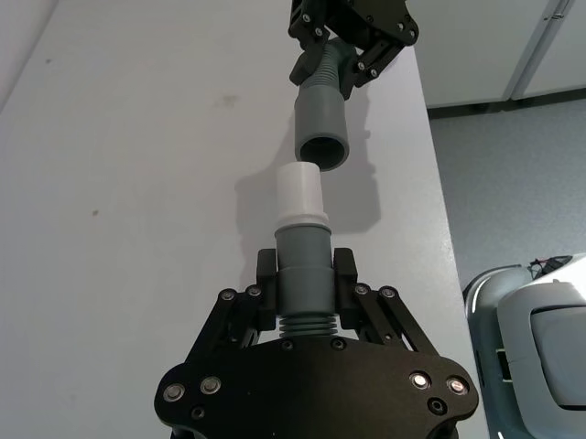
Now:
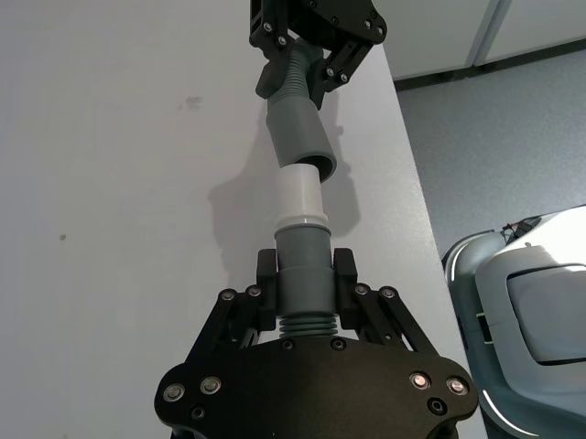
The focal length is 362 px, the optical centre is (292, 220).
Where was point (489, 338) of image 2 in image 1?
[508, 376]
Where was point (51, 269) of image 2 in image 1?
[81, 238]
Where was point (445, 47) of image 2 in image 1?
[482, 78]
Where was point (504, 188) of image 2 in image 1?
[535, 224]
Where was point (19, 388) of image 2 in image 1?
[39, 343]
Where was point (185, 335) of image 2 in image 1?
[197, 312]
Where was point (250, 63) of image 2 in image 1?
[287, 68]
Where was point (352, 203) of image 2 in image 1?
[373, 204]
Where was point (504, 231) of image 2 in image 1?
[531, 267]
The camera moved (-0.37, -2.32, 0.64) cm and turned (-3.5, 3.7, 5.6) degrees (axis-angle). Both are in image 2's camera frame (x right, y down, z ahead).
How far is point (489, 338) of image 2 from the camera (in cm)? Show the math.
Same point in image 1: (508, 376)
Lens distortion: small
Corrected for the turn = (508, 376) rotated by (3.5, -3.7, -5.6) degrees = (485, 326)
Disparity in y = 326 − 338 = -12 px
Pixels from centre = 326 − 220 = 106 px
Depth = (focal length × move down − pixels from centre × move ahead) ÷ disparity = (362 × (-2.32) − 106 × 0.64) ÷ (-12) = (-839.84 − 67.84) ÷ (-12) = -907.68 ÷ (-12) = 75.6 cm
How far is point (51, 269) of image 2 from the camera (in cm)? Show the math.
Same point in image 1: (81, 238)
Lens distortion: small
Corrected for the turn = (81, 238) rotated by (3.5, -3.7, -5.6) degrees = (51, 239)
Disparity in y = 239 − 269 = -30 px
Pixels from centre = 239 − 220 = 19 px
Depth = (focal length × move down − pixels from centre × move ahead) ÷ disparity = (362 × (-2.32) − 19 × 0.64) ÷ (-30) = (-839.84 − 12.16) ÷ (-30) = -852 ÷ (-30) = 28.4 cm
